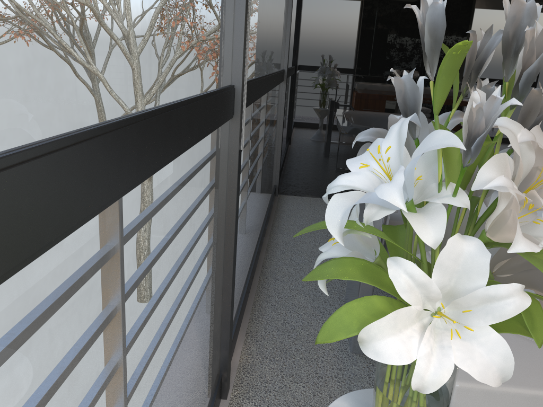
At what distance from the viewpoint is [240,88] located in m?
1.35

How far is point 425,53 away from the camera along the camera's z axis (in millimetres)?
667

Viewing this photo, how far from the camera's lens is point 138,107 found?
7920 millimetres

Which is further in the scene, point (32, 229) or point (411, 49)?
point (411, 49)

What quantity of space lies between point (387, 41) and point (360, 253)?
336 centimetres

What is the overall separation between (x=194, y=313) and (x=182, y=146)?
1.61 m

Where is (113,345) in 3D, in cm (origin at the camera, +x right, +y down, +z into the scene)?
(-100, 93, 297)

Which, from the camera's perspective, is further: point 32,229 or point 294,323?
point 294,323

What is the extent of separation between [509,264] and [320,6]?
3373mm

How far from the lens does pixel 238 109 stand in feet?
4.49

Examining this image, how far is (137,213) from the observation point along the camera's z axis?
1670mm

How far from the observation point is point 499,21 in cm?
366

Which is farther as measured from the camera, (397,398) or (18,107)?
(18,107)

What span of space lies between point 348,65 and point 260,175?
1.19 meters

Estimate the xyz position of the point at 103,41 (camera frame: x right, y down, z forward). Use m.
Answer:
(-0.65, -0.61, 1.83)

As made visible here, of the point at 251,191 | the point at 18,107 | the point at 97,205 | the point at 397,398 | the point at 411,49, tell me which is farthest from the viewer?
the point at 411,49

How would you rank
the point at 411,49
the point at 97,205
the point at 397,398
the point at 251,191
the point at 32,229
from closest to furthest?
the point at 32,229, the point at 97,205, the point at 397,398, the point at 251,191, the point at 411,49

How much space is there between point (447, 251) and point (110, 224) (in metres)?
2.93

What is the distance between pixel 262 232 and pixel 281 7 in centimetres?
230

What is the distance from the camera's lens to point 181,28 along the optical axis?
777cm

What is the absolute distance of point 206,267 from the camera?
4.42 feet

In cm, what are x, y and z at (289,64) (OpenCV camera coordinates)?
(15, -111, 388)

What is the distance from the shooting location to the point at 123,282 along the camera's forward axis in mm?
3205
